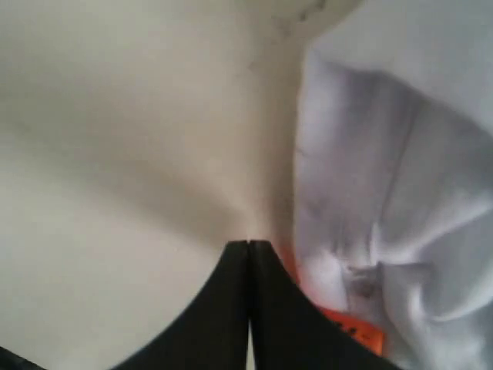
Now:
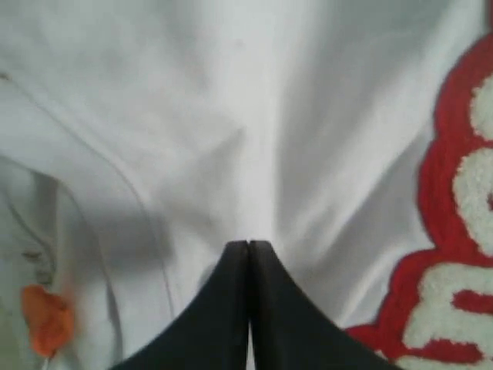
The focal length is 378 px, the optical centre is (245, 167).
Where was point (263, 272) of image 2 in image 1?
on the gripper
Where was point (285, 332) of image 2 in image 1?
on the gripper
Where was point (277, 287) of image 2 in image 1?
on the gripper
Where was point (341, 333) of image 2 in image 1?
on the gripper
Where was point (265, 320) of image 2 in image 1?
on the gripper
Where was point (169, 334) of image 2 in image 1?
on the gripper
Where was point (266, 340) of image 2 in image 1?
on the gripper
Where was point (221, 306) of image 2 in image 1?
on the gripper
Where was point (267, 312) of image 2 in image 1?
on the gripper
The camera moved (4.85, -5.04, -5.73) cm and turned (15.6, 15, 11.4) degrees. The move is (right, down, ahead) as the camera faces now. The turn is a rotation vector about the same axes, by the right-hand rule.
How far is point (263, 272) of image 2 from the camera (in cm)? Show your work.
Same point in image 1: it moves with the camera, so can't triangulate
Depth by eye ≈ 9.4 cm
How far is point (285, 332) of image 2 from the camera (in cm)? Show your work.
Same point in image 1: it moves with the camera, so can't triangulate
Depth by eye ≈ 6.9 cm
